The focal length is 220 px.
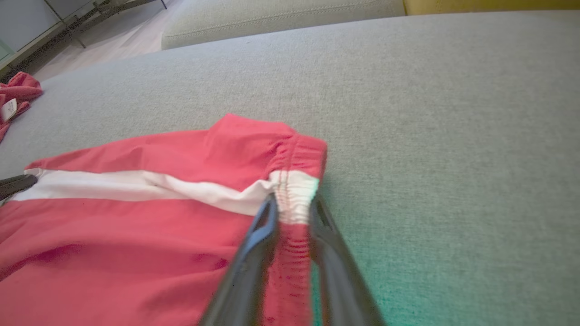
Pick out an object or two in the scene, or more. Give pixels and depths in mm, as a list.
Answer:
- cushion [389,271]: 114 mm

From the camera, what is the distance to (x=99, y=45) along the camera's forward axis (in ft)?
5.333

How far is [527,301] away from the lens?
0.096 metres

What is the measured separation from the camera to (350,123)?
0.168 meters

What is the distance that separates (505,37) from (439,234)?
23.4 cm

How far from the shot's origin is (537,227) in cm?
11.1

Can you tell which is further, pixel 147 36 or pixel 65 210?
pixel 147 36

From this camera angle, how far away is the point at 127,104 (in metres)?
0.246

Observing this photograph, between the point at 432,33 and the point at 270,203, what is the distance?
0.267 metres

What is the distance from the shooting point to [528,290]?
0.099 meters

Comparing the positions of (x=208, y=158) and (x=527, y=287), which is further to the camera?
(x=208, y=158)

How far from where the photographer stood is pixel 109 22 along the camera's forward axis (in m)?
1.948

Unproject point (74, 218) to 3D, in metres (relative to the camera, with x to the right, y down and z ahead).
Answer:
(-0.163, 0.028, 0.162)

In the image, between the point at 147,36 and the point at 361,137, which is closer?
the point at 361,137

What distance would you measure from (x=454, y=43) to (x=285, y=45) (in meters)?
0.177

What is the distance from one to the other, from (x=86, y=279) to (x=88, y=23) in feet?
10.257

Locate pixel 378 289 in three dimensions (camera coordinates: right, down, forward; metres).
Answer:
(0.044, 0.054, 0.111)

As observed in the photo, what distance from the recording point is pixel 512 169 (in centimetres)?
12.9
